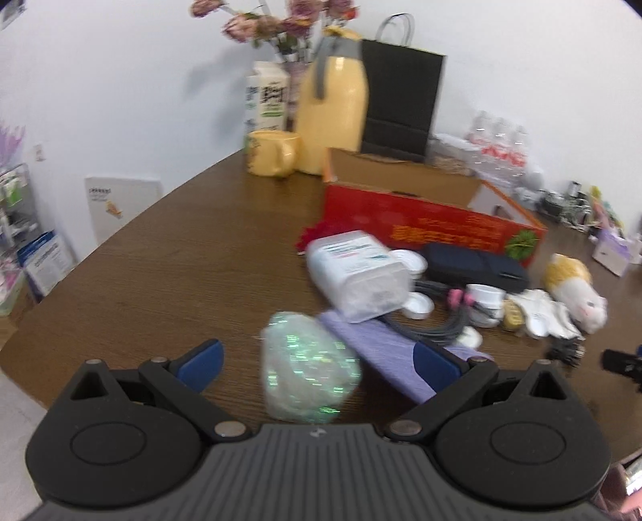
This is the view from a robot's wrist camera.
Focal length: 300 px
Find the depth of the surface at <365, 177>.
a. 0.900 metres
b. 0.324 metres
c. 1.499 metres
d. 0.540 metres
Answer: d
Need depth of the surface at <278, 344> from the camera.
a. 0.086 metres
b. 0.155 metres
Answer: b
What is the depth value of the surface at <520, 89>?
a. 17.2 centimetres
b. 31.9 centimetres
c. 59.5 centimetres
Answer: c
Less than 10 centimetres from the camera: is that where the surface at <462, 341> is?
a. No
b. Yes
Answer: a
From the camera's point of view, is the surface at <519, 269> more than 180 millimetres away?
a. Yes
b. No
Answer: a
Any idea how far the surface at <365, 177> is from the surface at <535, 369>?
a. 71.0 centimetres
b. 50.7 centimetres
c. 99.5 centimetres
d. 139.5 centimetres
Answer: b
